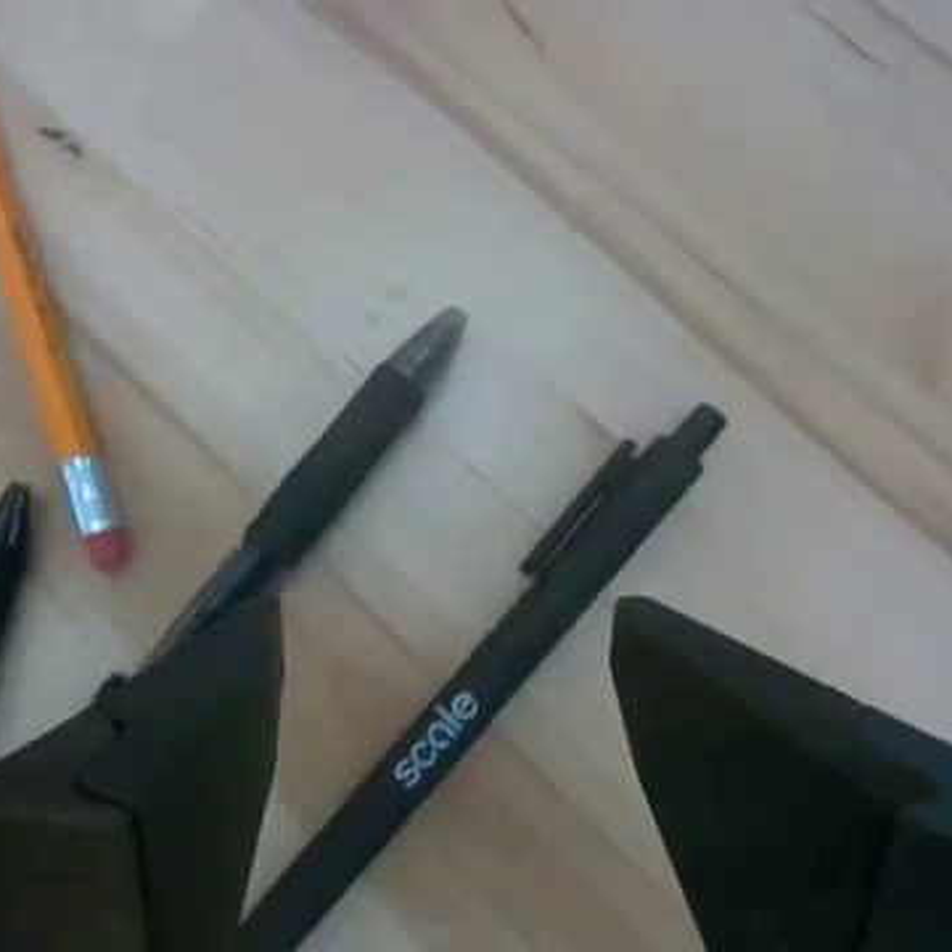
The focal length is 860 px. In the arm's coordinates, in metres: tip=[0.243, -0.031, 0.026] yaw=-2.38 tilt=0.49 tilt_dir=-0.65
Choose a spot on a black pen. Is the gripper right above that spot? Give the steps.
Black pen: at (501, 670)
Where the gripper would land: (448, 616)
Gap right in the image ≈ 0.009 m
Gap up in the image ≈ -0.008 m
Image right, in the arm's axes = (cos(yaw), sin(yaw)) = (cos(-2.38), sin(-2.38)) = (-0.724, -0.690)
Image up, in the arm's axes = (-sin(yaw), cos(yaw)) = (0.690, -0.724)
Move = gap right · image right + gap up · image up = 0.009 · (-0.724, -0.690) + (-0.008) · (0.690, -0.724) = (-0.012, 0.000) m
Goal = tip + move = (0.243, -0.031) + (-0.012, 0.000) = (0.231, -0.031) m
Length of the move = √((-0.012)² + 0.000²) = 0.012 m
Lined up (within 0.02 m)? 0.012 < 0.02, so yes
